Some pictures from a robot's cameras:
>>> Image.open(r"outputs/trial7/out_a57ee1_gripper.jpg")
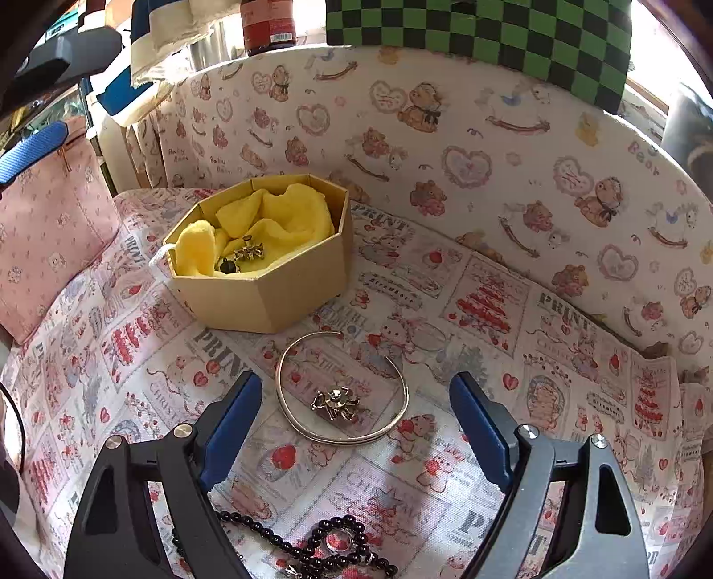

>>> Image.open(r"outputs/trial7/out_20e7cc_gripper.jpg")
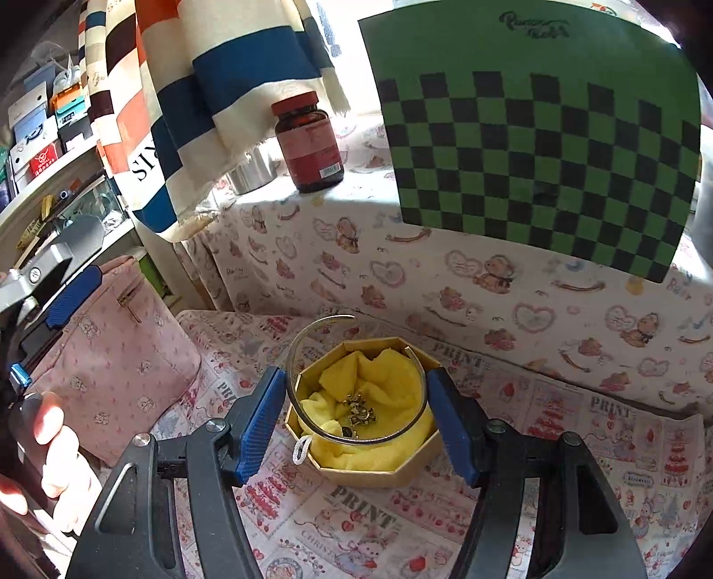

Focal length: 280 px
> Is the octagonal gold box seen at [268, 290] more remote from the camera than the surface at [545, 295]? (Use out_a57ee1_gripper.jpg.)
No
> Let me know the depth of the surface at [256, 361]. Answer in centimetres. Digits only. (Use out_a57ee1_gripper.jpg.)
13.8
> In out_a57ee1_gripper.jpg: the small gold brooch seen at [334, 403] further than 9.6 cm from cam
Yes
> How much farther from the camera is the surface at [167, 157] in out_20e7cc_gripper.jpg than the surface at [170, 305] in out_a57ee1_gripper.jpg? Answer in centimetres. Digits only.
4.8
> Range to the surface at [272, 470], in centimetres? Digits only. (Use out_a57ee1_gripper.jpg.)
10.4
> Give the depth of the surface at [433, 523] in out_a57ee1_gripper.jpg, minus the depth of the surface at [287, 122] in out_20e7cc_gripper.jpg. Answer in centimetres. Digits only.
-12.9
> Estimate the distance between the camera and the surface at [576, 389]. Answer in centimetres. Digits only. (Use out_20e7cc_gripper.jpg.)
18.5
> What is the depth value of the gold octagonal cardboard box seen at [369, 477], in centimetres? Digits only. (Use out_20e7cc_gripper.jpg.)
15.0
